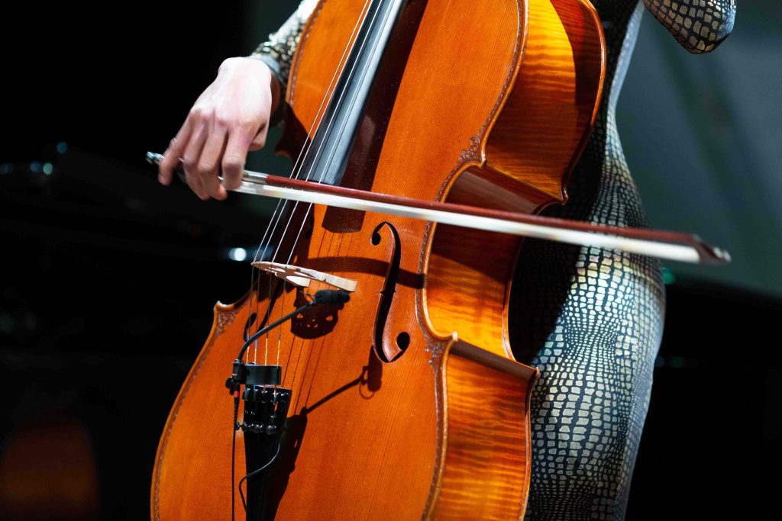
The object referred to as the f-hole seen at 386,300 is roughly 5.8 inches long.
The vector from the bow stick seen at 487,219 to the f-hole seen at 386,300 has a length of 6.3 inches.
